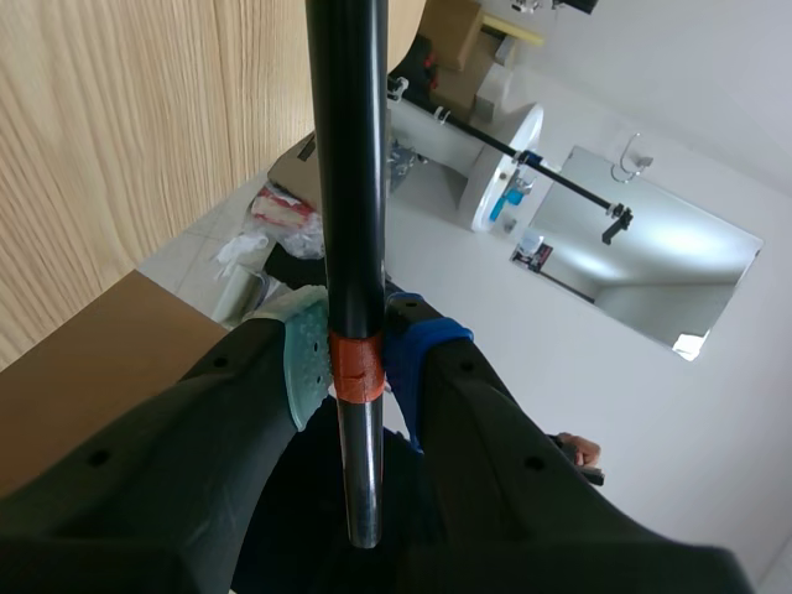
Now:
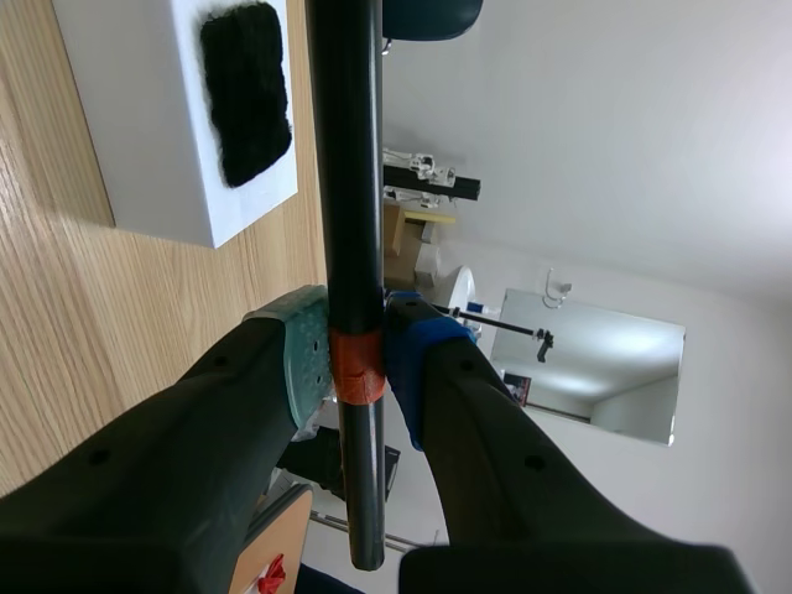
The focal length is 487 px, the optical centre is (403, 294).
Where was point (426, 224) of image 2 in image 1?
[505, 39]
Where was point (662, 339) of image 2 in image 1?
[727, 246]
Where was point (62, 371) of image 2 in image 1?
out of view
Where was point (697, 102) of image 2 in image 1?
out of view
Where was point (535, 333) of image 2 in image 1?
[612, 207]
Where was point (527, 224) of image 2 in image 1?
[632, 69]
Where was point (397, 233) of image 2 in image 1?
[468, 43]
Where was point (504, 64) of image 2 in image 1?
out of view
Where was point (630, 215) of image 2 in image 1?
[775, 87]
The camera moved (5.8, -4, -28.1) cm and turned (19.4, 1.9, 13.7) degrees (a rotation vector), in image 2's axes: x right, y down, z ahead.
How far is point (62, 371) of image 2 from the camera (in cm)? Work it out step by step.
In image 1: out of view, so can't triangulate
Estimated depth: about 30.8 cm
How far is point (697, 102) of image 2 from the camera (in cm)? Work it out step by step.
In image 1: out of view, so can't triangulate
Estimated depth: about 139.9 cm
